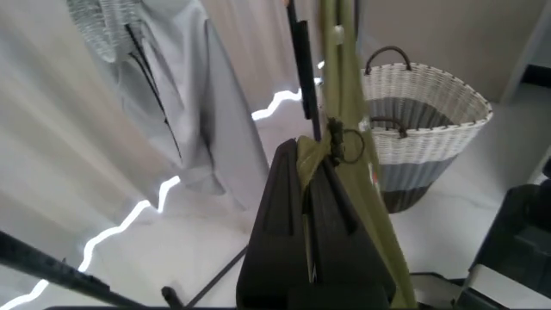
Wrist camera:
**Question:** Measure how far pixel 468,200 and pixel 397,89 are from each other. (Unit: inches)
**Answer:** ~19.4in

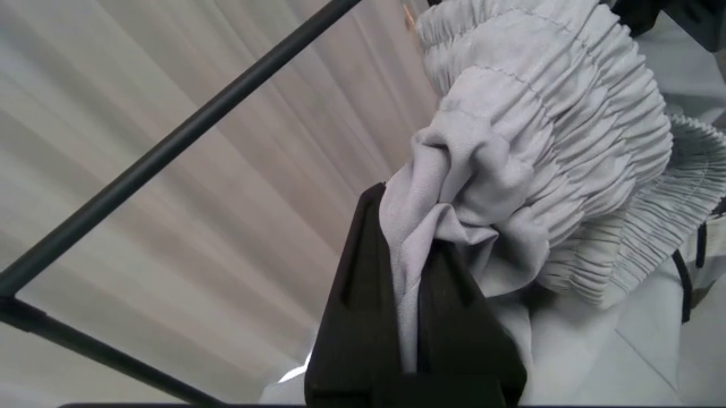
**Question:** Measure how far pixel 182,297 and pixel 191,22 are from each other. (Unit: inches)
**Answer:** ~30.5in

